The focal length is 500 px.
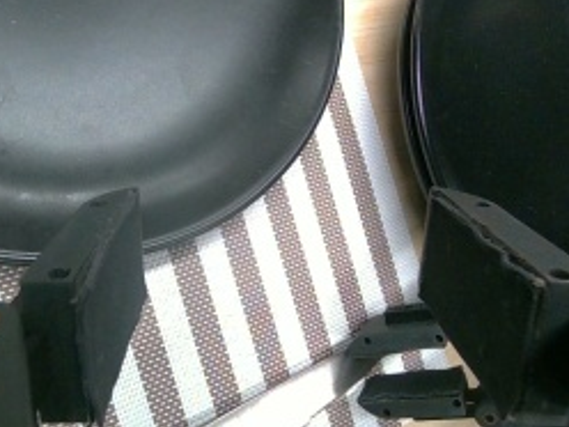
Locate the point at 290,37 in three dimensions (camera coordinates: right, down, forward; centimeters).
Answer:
(0.2, -7.1, 19.9)

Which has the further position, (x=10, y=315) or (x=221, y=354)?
(x=221, y=354)

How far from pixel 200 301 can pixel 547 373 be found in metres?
0.131

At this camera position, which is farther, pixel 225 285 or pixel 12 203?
pixel 225 285

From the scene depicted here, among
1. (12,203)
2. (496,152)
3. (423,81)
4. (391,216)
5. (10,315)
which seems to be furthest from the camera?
(496,152)

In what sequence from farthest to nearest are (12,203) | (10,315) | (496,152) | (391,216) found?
(496,152), (391,216), (12,203), (10,315)

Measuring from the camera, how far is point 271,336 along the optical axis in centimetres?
20.2

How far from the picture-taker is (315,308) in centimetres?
21.3

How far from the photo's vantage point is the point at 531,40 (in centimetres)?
28.8

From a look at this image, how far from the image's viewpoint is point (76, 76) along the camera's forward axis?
0.536ft

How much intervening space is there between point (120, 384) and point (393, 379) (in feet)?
0.359

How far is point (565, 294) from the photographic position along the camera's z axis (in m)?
0.073

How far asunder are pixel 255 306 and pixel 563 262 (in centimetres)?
13.6

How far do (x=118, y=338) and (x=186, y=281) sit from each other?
101 mm

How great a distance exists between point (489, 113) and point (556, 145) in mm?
55

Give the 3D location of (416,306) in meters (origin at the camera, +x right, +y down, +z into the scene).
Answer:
(0.052, 0.037, 0.205)

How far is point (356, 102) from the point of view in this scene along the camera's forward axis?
0.236m

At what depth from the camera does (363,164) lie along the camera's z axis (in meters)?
0.235

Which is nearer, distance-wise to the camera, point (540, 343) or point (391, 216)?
point (540, 343)

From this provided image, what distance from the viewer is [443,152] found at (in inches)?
9.00

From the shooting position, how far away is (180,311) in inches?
7.21

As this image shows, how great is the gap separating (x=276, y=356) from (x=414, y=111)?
0.376 ft

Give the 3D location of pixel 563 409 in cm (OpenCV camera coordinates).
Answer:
(4.1, 2.9, 7.9)
